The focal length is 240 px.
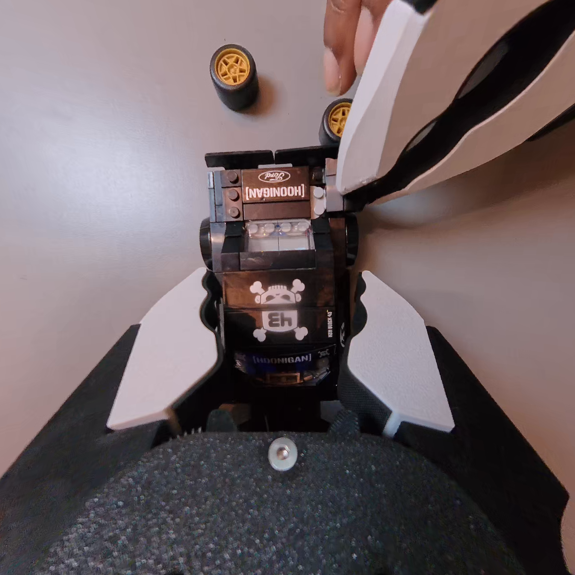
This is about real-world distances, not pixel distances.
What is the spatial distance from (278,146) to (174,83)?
68mm

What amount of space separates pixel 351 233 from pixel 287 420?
96mm

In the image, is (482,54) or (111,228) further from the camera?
(111,228)

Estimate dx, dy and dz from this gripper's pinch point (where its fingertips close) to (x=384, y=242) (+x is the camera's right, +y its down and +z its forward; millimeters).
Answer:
(59, -18, 0)

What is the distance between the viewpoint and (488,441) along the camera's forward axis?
0.06 metres

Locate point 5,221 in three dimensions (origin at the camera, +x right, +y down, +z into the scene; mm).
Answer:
(-163, -38, 139)

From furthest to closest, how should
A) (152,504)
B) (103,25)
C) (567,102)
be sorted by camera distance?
(103,25) > (567,102) > (152,504)

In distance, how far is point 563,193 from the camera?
0.469 ft

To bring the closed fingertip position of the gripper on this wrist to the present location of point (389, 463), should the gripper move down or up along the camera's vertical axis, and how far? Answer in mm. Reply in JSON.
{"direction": "down", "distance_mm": 44}

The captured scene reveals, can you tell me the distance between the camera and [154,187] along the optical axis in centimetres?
14.0

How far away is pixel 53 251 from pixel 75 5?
13.6cm

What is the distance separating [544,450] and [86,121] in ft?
1.11

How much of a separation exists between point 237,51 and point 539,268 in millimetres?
208

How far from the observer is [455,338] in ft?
0.48

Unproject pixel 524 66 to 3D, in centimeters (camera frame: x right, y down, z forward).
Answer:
(7.0, -6.6, 7.2)

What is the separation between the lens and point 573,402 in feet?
0.49

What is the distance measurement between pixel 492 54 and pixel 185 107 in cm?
14.2

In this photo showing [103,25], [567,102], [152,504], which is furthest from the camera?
[103,25]

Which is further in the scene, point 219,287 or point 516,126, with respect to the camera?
point 219,287

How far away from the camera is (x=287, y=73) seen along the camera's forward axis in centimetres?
13.7

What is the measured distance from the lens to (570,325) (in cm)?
14.7

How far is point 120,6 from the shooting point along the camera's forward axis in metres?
0.13

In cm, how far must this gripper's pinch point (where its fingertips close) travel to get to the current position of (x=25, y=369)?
16.5

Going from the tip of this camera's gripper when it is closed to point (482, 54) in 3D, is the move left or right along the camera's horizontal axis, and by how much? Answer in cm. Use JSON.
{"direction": "right", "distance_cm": 5.1}

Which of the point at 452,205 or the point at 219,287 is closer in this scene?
the point at 219,287

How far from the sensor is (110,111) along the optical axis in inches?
5.39

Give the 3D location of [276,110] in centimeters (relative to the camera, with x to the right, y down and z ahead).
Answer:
(-0.6, -10.2, 13.9)
